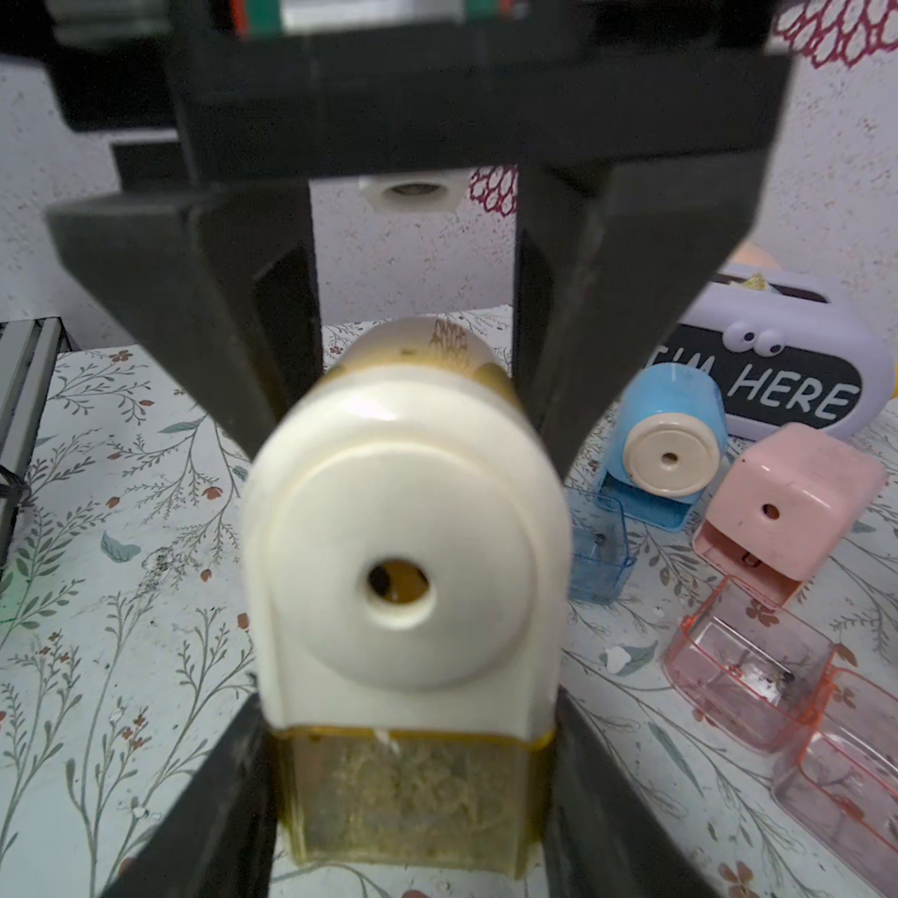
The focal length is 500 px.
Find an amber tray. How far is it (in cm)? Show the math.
Position in the image: (395, 808)
Edges: (282, 799), (545, 803)
Span in pixels = sqrt((545 - 282)^2 + (803 - 799)^2) = 263 px
Real span ≈ 4.4 cm
Distance = focal length * real span / span in pixels = 500 * 4.4 / 263 = 8.4 cm
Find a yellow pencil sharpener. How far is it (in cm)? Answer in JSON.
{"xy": [399, 559], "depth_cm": 6.4}
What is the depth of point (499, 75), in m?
0.053
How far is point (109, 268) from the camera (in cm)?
6.9
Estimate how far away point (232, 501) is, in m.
0.313
